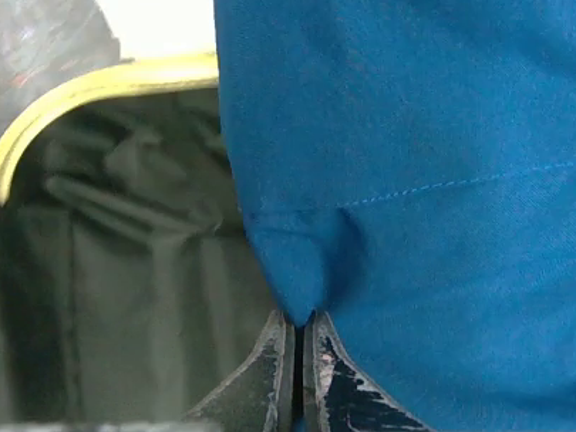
[INFO] point (61, 246) z distance from camera: 39.3 centimetres.
[INFO] point (26, 159)-to-point (182, 249) depth gap: 5.7 centimetres.
[INFO] point (189, 169) observed depth: 41.9 centimetres.
[INFO] camera range to point (50, 154): 39.7 centimetres.
[INFO] point (242, 391) observed depth: 8.8 centimetres.
